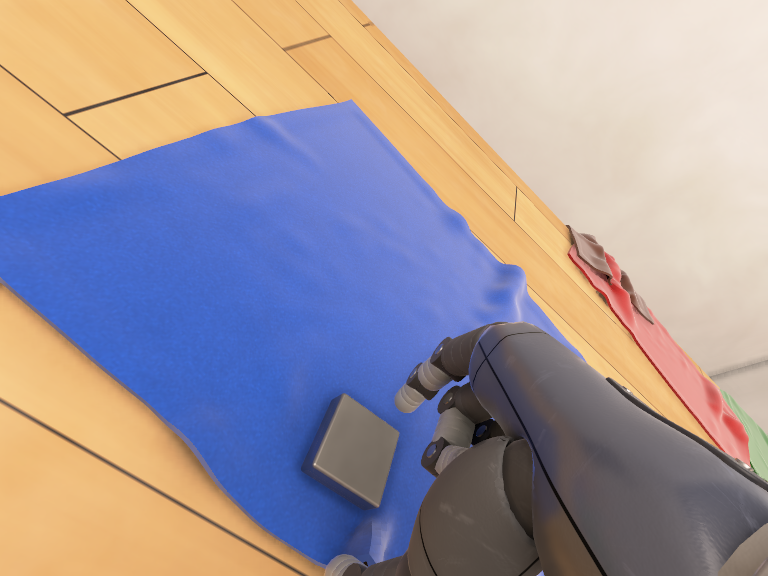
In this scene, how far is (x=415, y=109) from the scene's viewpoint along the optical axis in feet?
1.853

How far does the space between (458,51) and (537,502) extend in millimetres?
1454

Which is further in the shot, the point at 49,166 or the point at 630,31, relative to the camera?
the point at 630,31

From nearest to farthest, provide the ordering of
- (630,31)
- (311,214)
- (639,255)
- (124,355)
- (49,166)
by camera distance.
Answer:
(124,355), (49,166), (311,214), (630,31), (639,255)

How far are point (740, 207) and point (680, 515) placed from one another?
172.8 cm

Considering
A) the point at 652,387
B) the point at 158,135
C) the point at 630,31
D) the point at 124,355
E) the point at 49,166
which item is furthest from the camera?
the point at 630,31

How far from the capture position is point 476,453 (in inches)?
3.72

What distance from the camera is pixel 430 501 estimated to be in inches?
3.86

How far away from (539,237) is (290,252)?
48.6 centimetres

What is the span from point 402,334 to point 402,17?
1.320m

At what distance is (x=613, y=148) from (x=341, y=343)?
141.5 centimetres

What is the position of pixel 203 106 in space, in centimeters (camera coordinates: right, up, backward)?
(-13.9, 14.0, -29.2)

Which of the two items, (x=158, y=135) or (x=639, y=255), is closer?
(x=158, y=135)

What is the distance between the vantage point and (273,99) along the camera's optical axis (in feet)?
1.160

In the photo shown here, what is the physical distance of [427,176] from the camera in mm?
477

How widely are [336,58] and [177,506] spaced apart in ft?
1.649

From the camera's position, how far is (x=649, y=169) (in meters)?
1.301

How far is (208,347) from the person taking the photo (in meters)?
0.200

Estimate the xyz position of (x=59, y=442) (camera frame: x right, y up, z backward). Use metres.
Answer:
(-0.129, -0.061, -0.150)

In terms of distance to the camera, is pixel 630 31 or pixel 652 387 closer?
pixel 652 387

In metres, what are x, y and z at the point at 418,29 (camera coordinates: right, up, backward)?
(0.114, 0.853, -1.248)

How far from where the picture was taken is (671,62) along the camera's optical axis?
43.87 inches

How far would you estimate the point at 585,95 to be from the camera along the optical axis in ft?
4.019
